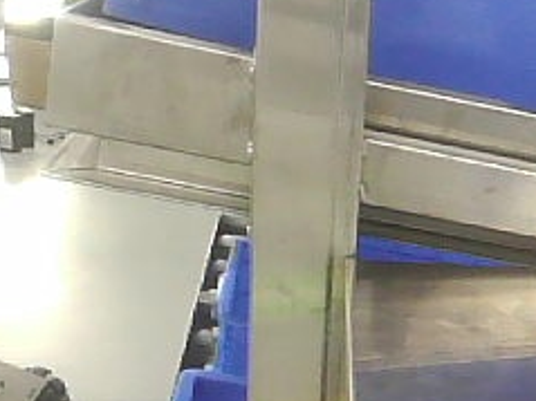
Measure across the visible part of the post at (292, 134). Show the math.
Real size ≈ 6.2 cm
Edges: (254, 133), (362, 136)
Apparent size = √((362 − 254)² + (136 − 133)²) = 108 px
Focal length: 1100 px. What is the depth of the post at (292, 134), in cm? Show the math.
Depth = focal length × real size / apparent size = 1100 × 6.2 / 108 = 63.1 cm
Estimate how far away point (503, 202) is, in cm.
66.0
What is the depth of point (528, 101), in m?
0.748
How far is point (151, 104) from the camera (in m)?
0.673
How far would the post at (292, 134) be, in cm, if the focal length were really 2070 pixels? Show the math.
Depth = focal length × real size / apparent size = 2070 × 6.2 / 108 = 118.8 cm
